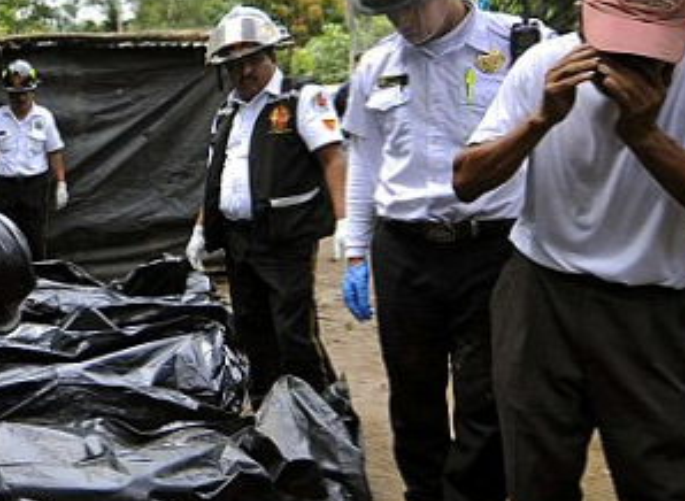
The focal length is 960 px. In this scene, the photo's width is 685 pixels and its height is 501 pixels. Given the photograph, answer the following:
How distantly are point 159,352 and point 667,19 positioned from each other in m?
2.68

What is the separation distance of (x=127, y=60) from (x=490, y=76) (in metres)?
5.41

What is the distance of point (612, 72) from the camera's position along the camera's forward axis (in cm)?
181

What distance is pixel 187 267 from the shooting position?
511 cm

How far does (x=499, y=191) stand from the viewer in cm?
253

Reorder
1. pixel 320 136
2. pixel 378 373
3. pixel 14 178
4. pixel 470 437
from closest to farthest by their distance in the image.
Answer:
pixel 470 437 < pixel 320 136 < pixel 378 373 < pixel 14 178

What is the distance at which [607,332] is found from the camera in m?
1.98

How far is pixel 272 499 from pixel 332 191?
1226mm

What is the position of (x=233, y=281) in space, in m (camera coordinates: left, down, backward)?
(0.45, 0.13, -3.91)

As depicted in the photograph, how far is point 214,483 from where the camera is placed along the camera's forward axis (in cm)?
288

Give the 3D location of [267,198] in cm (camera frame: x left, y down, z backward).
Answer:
(28, -19, -363)

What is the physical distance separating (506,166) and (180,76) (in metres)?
5.98

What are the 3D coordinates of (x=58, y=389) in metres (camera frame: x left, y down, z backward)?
(1.08, 0.53, -3.53)

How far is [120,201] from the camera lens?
24.6 ft

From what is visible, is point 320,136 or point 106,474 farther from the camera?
point 320,136

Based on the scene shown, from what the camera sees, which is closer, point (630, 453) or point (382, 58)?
point (630, 453)

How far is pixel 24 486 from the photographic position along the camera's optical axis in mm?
2722

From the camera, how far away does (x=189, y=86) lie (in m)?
7.65

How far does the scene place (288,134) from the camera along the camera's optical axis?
12.2ft

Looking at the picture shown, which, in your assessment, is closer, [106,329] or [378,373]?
[106,329]

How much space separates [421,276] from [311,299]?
1.20 metres

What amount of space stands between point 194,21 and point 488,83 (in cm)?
3127

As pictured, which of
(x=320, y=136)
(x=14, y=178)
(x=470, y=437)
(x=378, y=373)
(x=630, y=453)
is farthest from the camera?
(x=14, y=178)
